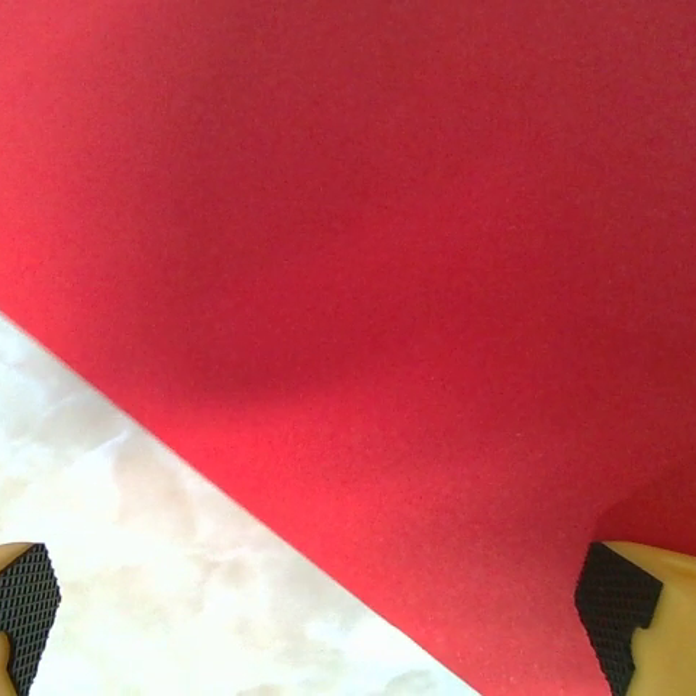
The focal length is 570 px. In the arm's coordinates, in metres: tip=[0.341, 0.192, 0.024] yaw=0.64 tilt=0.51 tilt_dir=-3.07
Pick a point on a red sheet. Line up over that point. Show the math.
Red sheet: at (425, 267)
Going straight down, the gripper lands at: (357, 526)
Error right in the image ~ 0.012 m
Error up in the image ~ 0.048 m
Image right, in the arm's axes = (cos(yaw), sin(yaw)) = (cos(0.64), sin(0.64)) = (0.802, 0.597)
Image up, in the arm's axes = (-sin(yaw), cos(yaw)) = (-0.597, 0.802)
Move = error right * image right + error up * image up = 0.012 * (0.802, 0.597) + 0.048 * (-0.597, 0.802) = (-0.019, 0.046) m
Goal = tip + move = (0.341, 0.192) + (-0.019, 0.046) = (0.322, 0.238) m
Length of the move = sqrt((-0.019)**2 + 0.046**2) = 0.050 m
Already lined up (within 0.02 m)? 0.050 >= 0.02, so no
